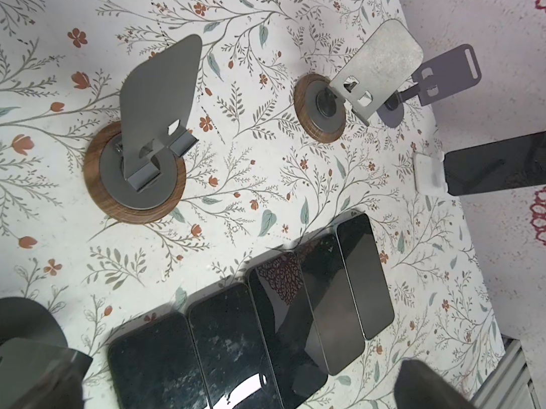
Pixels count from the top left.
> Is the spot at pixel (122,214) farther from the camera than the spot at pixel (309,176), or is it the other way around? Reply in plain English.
My answer is the spot at pixel (309,176).
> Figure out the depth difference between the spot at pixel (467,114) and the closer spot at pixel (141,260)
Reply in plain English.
The spot at pixel (467,114) sits 38.1 cm further back.
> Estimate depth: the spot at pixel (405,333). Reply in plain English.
Close to 51.2 cm.
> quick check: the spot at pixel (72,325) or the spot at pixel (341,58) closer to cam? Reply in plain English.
The spot at pixel (72,325) sits closer.
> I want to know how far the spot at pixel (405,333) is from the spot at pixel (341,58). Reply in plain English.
Straight line: 39.5 cm.
